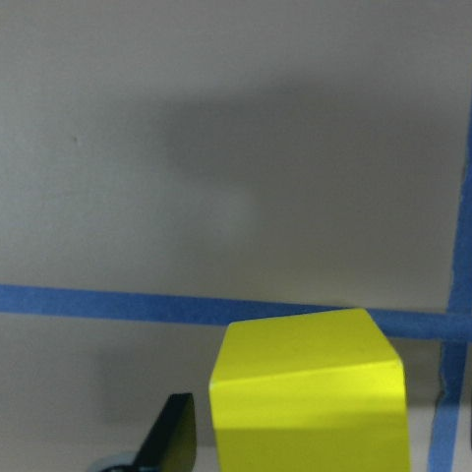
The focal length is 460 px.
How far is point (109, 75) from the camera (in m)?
0.152
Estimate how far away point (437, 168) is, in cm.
16.0
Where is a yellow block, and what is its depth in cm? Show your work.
Position in the image: (308, 388)
Endpoints: (210, 401), (404, 388)
Size in the image = sqrt((404 - 210)^2 + (401 - 388)^2) = 194 px
Actual size ≈ 4.9 cm
Distance from the camera = focal length * actual size / size in the image = 460 * 4.9 / 194 = 11.6 cm
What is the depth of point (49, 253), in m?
0.158
